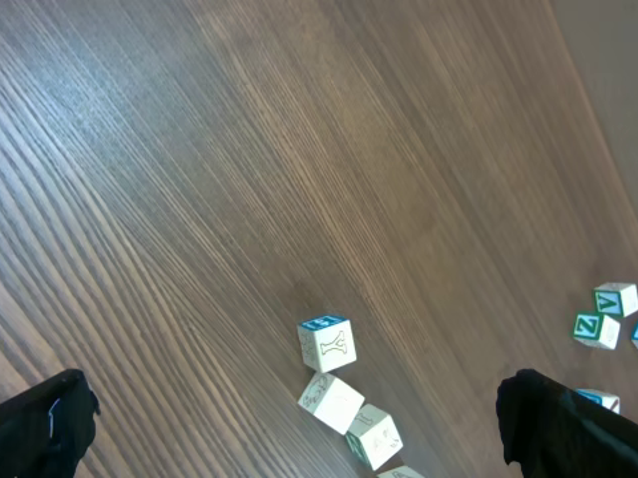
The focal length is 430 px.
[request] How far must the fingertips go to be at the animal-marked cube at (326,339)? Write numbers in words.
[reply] Twenty-one centimetres.
